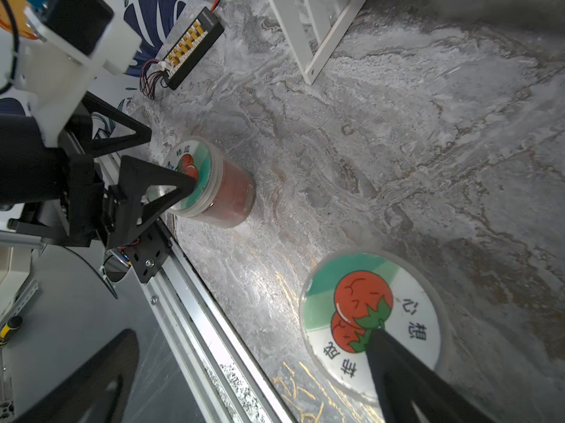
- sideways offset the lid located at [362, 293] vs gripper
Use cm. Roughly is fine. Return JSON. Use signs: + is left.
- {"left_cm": -7}
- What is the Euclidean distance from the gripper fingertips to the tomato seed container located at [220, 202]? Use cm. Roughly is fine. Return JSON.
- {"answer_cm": 18}
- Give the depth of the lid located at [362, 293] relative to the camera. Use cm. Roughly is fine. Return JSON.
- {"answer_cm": 15}
